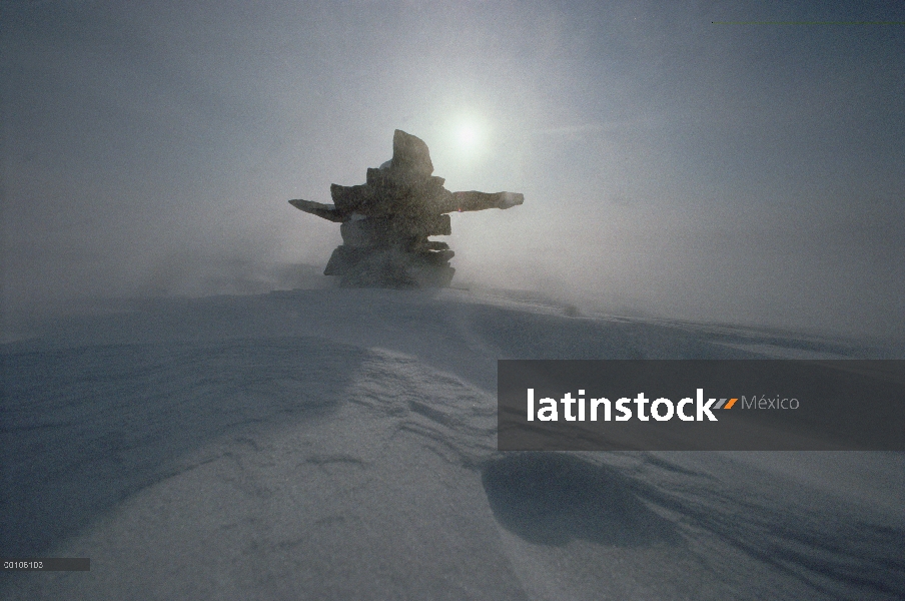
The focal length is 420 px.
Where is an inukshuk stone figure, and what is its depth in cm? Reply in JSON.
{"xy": [397, 221], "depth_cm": 352.8}
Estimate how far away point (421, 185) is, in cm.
343.5
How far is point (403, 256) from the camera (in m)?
3.496
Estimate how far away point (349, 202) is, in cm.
355.4
